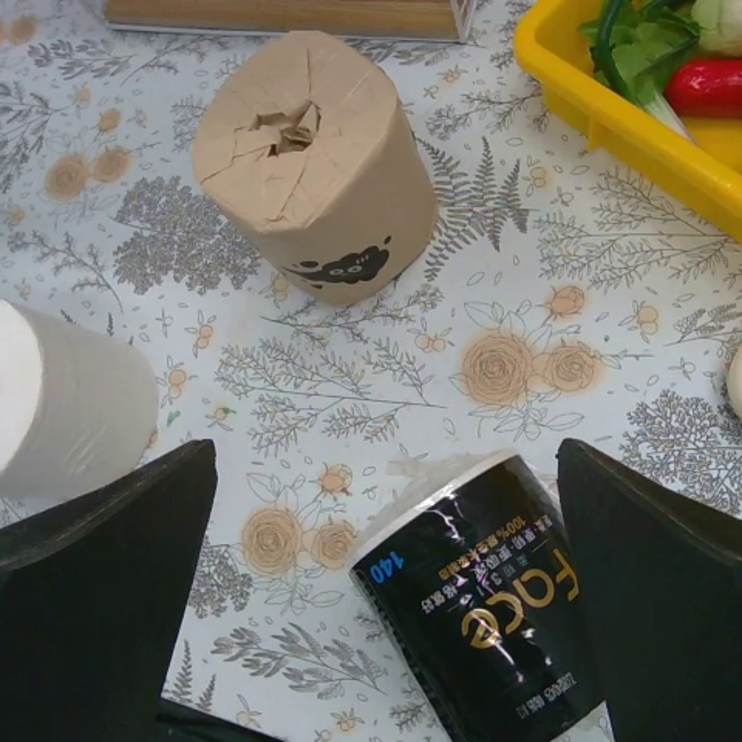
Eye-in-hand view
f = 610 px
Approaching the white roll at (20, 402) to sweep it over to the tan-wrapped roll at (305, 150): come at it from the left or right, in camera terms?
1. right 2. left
2. left
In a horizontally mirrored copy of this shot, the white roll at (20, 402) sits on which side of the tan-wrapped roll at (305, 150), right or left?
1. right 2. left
1. right
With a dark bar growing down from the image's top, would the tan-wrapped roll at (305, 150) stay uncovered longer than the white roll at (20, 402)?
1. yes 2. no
2. no
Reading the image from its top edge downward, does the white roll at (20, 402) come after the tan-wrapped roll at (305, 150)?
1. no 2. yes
2. yes
